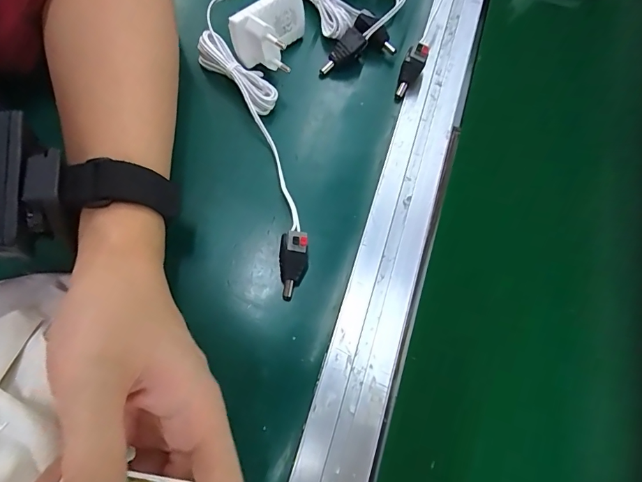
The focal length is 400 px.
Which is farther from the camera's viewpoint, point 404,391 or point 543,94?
point 404,391

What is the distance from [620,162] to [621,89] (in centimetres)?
12.4

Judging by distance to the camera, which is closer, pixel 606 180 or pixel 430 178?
pixel 430 178

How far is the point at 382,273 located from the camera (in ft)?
0.859

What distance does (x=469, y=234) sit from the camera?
77.4 cm

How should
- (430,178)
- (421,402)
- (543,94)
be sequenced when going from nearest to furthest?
(430,178), (543,94), (421,402)

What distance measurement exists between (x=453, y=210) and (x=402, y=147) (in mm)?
505

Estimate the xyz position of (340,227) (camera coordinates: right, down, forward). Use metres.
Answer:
(0.013, -0.009, 0.262)

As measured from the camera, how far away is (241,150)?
274mm

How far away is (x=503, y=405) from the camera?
2.771ft

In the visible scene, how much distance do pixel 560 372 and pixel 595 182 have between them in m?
0.375

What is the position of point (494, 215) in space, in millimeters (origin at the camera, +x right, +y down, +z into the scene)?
(308, -46, 725)

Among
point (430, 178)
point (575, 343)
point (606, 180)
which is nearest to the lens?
point (430, 178)

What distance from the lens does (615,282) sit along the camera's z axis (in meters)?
0.680

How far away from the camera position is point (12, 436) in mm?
187

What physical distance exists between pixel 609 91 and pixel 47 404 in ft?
2.044

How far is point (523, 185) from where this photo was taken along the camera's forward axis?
67.1 centimetres

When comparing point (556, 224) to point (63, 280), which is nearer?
point (63, 280)

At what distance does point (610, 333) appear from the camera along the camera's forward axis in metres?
0.719

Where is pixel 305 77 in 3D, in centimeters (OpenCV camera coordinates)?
(-1.3, -12.7, 30.6)

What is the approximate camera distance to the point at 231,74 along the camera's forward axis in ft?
0.921

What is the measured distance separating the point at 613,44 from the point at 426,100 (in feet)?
0.930

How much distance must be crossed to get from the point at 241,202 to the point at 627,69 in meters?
0.473
